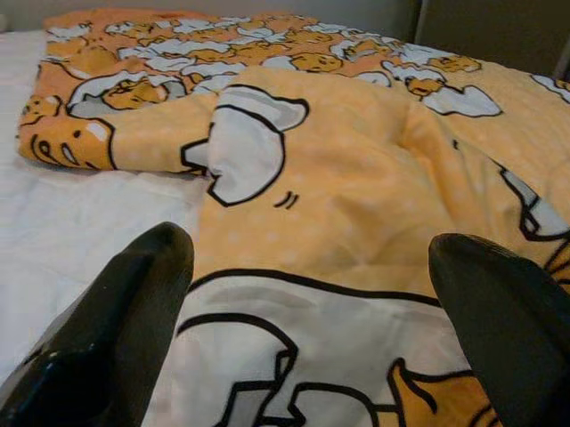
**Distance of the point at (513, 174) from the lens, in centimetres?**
about 33.6 centimetres

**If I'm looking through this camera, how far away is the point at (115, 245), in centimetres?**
about 29.4 centimetres

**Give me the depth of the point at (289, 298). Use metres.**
about 0.247 metres

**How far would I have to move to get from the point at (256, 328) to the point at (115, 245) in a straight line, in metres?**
about 0.142 metres

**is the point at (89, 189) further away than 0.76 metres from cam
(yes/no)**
no

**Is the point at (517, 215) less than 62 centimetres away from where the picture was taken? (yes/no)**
yes

